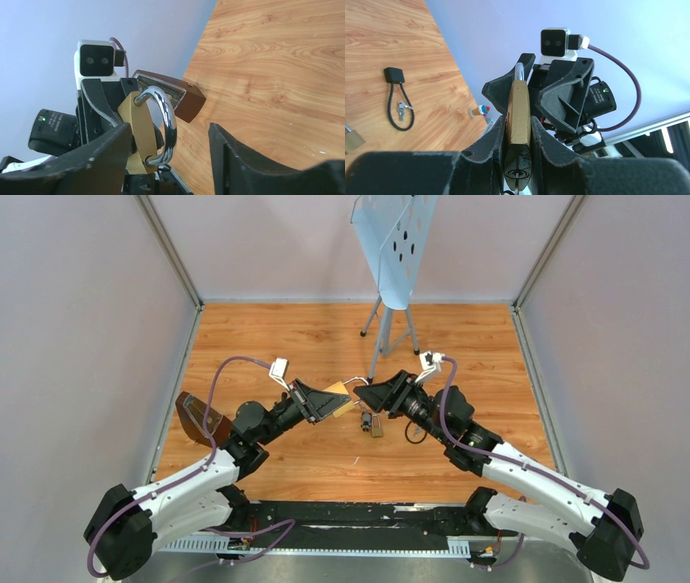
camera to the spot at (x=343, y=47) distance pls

Estimated at 34 centimeters.

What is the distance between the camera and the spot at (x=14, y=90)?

Roughly 62 centimeters.

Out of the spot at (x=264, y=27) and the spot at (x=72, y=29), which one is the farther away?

Probably the spot at (x=72, y=29).

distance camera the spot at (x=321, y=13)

It's roughly 40 centimeters from the lens.

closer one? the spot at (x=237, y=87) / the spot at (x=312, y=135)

I'd say the spot at (x=312, y=135).

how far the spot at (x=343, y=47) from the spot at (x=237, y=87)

Roughly 22 centimeters in a straight line.

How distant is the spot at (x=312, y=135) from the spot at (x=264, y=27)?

Around 29 centimeters, point to point.

